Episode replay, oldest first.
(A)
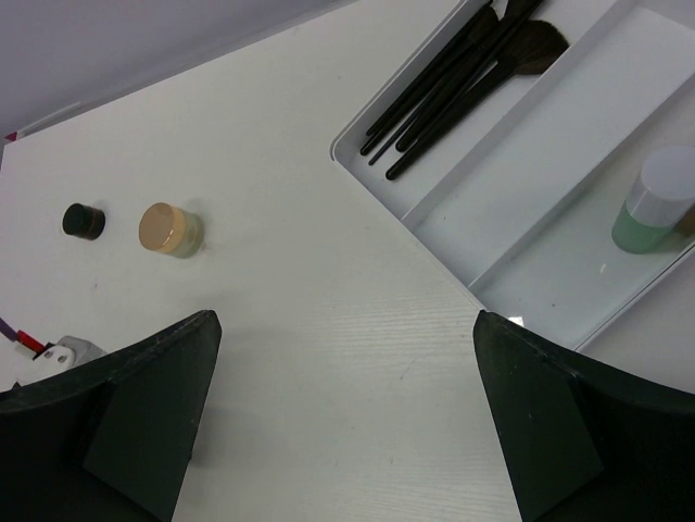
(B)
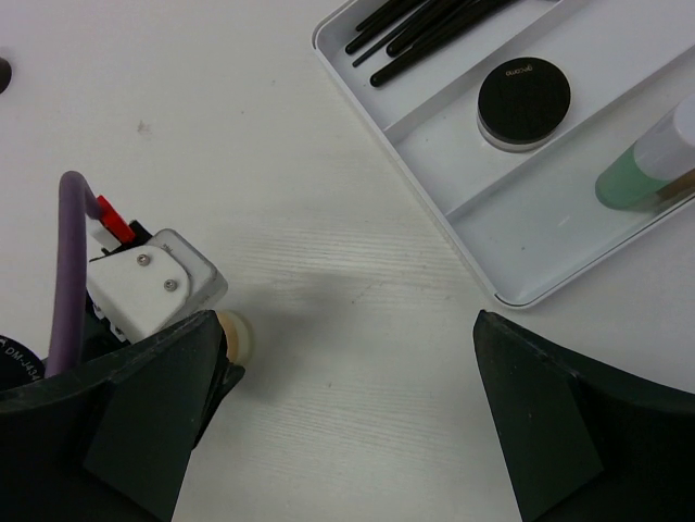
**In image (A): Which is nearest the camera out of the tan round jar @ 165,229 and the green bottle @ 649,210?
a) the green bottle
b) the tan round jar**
a

